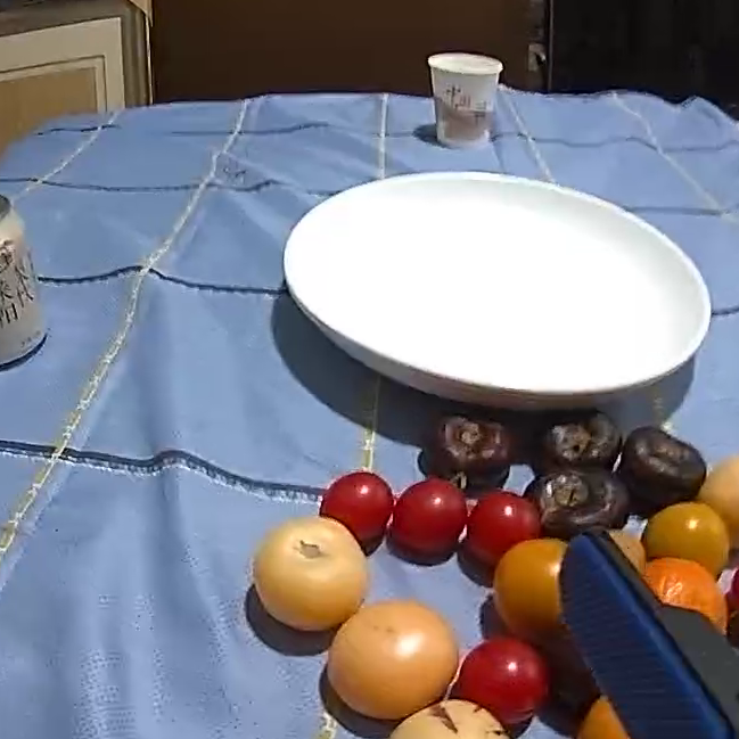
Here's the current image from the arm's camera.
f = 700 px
1. Would it be incorrect to say the pale yellow round fruit at x=310, y=571 sits farther from the lens than the paper cup?
yes
2. A time-of-flight sensor at the camera times light round trips. Which gives the shorter round trip: the paper cup or the pale yellow round fruit at x=310, y=571?
the pale yellow round fruit
3. Splitting the picture with one vertical line so the paper cup and the pale yellow round fruit at x=310, y=571 land on different sides, which side gets the pale yellow round fruit at x=310, y=571: right or left?
left
4. If the paper cup is tapped gently on its right side as the camera sees it, so it shifts a bit, are the pale yellow round fruit at x=310, y=571 and the paper cup further apart or closer together afterwards?
closer together
5. Which of the pale yellow round fruit at x=310, y=571 or the paper cup survives longer if the picture is cropped upward from its bottom?
the paper cup
